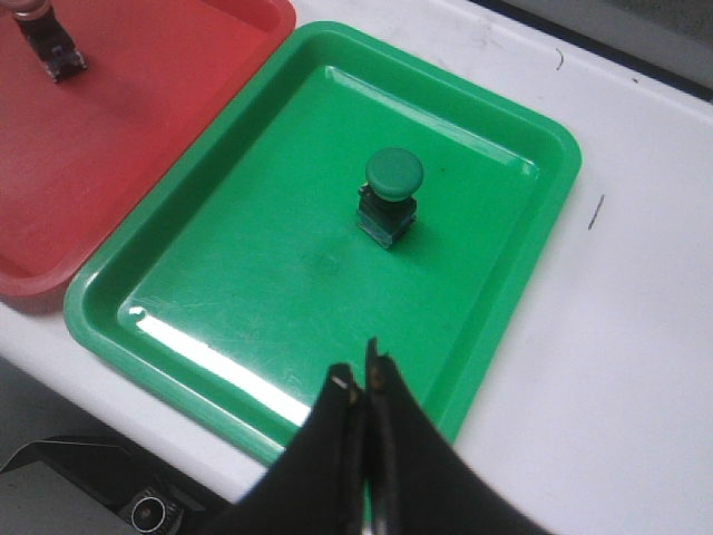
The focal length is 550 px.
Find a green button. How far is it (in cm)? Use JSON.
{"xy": [394, 172], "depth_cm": 35.3}
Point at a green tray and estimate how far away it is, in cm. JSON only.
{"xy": [241, 281], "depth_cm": 39.1}
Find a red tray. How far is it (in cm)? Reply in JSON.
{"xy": [87, 142], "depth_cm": 43.2}
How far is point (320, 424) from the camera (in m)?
0.087
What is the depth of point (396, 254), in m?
0.410
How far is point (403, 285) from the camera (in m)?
0.400
